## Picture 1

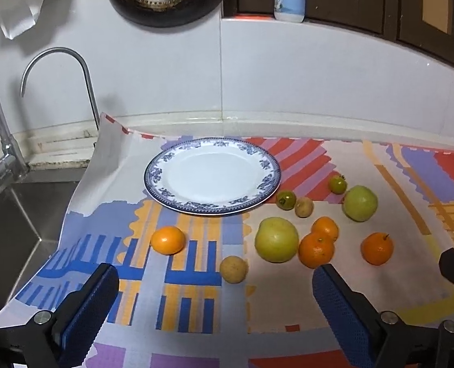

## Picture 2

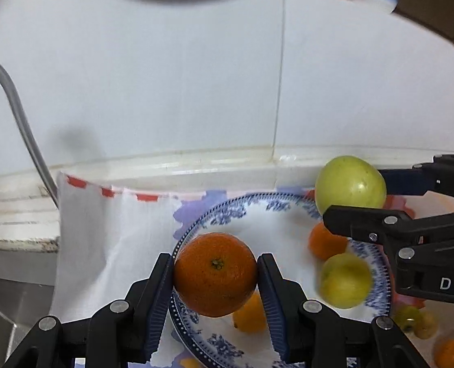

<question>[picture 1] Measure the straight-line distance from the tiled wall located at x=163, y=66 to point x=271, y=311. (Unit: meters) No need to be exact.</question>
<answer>approx 0.44 meters</answer>
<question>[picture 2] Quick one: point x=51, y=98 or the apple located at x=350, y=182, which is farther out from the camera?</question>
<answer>Point x=51, y=98 is further.</answer>
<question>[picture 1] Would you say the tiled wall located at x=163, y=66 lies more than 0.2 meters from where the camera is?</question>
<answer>Yes</answer>
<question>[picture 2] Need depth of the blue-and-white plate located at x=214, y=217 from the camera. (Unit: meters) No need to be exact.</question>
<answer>The depth is 0.27 meters.</answer>
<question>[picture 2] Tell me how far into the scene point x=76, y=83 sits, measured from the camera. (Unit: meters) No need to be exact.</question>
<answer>Estimated at 0.21 meters.</answer>
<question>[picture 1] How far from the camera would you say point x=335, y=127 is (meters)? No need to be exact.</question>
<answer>Maybe 0.49 meters.</answer>
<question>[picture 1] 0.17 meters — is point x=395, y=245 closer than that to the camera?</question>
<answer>No</answer>
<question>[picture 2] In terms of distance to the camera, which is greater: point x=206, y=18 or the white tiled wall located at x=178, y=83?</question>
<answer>My answer is the white tiled wall located at x=178, y=83.</answer>
